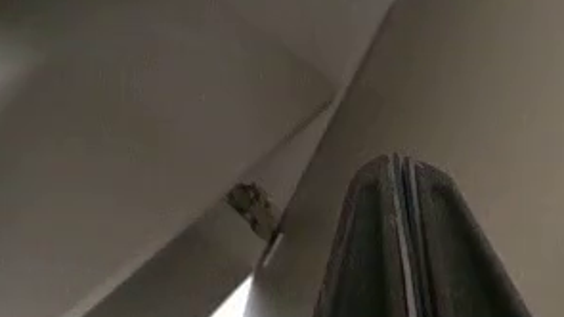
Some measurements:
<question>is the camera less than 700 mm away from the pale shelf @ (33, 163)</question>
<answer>yes</answer>
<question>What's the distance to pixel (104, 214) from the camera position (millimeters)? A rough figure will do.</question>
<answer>roughly 362 mm</answer>
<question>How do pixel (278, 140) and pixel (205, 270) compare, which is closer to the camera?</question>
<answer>pixel (278, 140)</answer>
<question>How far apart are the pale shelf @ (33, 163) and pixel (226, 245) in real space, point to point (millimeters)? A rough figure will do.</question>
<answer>roughly 333 mm</answer>
